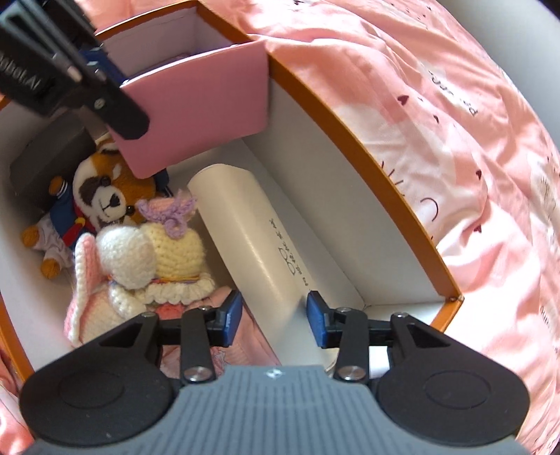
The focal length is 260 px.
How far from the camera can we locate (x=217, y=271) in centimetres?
19.0

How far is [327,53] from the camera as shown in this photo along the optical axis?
21.9 centimetres

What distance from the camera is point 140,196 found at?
0.169 m

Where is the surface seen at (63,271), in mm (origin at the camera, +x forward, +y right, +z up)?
(176, -190, -32)

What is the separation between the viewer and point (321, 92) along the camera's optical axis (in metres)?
0.237

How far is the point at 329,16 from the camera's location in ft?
1.007

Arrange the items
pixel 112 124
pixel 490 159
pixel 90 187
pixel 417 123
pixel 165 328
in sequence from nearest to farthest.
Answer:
pixel 165 328 < pixel 112 124 < pixel 90 187 < pixel 417 123 < pixel 490 159

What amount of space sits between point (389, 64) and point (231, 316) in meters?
0.294

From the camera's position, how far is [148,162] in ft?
0.499

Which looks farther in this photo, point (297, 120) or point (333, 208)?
point (333, 208)

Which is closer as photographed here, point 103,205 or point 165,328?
point 165,328

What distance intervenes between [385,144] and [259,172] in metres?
0.128

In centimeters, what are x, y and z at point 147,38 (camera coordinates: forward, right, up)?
(15.3, -10.7, 16.5)

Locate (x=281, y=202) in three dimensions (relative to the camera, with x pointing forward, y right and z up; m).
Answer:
(0.229, 0.005, 0.029)

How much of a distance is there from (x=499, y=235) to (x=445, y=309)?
16.2 cm

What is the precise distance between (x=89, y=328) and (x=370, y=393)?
0.157 meters

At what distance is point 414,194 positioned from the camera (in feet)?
0.759

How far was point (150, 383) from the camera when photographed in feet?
0.160

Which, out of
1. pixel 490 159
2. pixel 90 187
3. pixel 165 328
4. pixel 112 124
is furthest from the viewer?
pixel 490 159

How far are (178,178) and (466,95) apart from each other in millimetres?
517

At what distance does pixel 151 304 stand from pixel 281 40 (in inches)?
11.42

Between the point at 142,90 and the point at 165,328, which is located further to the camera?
the point at 142,90

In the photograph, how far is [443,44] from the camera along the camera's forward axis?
351mm
